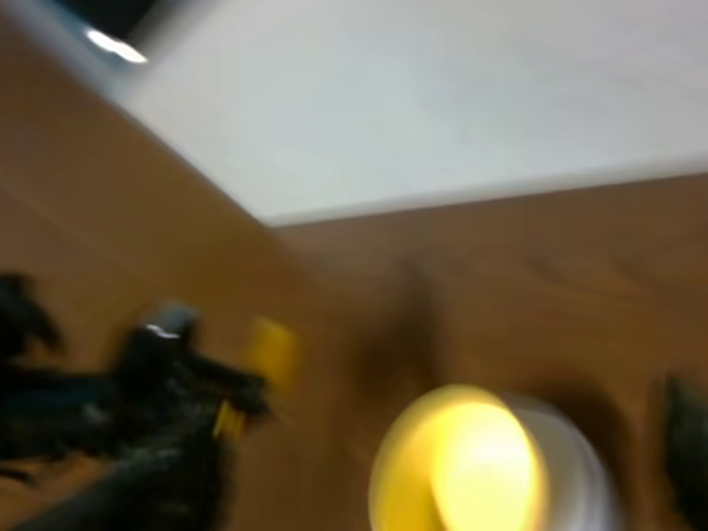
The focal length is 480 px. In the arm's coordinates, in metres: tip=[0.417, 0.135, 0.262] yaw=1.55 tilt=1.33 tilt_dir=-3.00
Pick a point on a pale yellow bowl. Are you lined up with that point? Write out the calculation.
Pale yellow bowl: pixel (460, 477)
Where the gripper would land if it went straight down: below the picture
Error right in the picture ~ -0.116 m
Error up in the picture ~ 0.107 m
Picture right, in the arm's axes = (cos(yaw), sin(yaw)) = (cos(1.55), sin(1.55)) = (0.021, 1.000)
Picture up, in the arm's axes = (-sin(yaw), cos(yaw)) = (-1.000, 0.021)
Move = error right * picture right + error up * picture up = -0.116 * (0.021, 1.000) + 0.107 * (-1.000, 0.021) = (-0.109, -0.114) m
Goal = tip + move = (0.417, 0.135) + (-0.109, -0.114) = (0.308, 0.021) m
Length of the move = sqrt((-0.109)**2 + (-0.114)**2) = 0.158 m
Lined up (within 0.02 m)? 0.158 >= 0.02, so no
